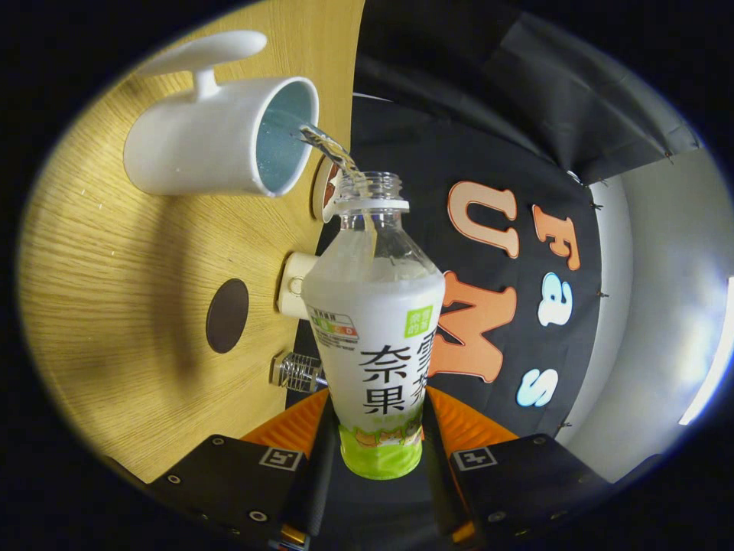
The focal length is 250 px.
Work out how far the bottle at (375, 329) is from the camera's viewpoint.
8.0 cm
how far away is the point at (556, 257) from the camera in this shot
80.9 cm
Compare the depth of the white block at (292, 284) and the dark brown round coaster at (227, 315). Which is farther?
The white block
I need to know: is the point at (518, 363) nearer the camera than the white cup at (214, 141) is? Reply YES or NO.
NO
